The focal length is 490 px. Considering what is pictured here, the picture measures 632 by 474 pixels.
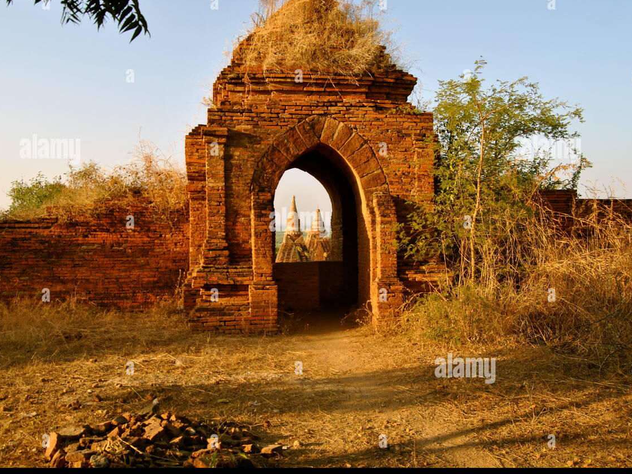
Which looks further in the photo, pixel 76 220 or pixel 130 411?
pixel 76 220

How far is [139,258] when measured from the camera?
10.4 m

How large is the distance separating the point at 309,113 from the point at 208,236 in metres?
2.97

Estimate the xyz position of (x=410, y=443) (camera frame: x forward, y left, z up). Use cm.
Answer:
(425, -82, -179)

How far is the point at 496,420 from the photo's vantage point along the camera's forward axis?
4.67 metres

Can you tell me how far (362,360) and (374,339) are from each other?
48.0 inches

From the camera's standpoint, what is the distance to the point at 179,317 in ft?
31.9

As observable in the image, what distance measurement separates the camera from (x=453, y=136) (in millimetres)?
9416

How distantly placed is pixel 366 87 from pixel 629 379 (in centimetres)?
649

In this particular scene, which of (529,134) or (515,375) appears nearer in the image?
(515,375)

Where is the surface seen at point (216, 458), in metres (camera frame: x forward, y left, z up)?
(3.52, 0.73, -1.62)

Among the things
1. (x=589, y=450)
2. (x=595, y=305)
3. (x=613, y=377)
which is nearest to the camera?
(x=589, y=450)

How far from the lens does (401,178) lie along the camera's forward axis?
30.4 ft

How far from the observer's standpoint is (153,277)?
10477 millimetres

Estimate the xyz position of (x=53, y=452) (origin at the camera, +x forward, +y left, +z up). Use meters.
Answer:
(3.61, 1.99, -1.63)

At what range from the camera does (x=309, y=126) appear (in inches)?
360

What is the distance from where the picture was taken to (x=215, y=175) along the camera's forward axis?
8.86 m

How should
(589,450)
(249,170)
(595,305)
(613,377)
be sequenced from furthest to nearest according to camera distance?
1. (249,170)
2. (595,305)
3. (613,377)
4. (589,450)

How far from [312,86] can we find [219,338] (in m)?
4.96

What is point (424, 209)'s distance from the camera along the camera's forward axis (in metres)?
8.99

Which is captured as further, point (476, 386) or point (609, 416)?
point (476, 386)

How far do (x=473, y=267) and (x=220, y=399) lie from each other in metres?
4.79

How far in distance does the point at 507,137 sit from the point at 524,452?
623 cm
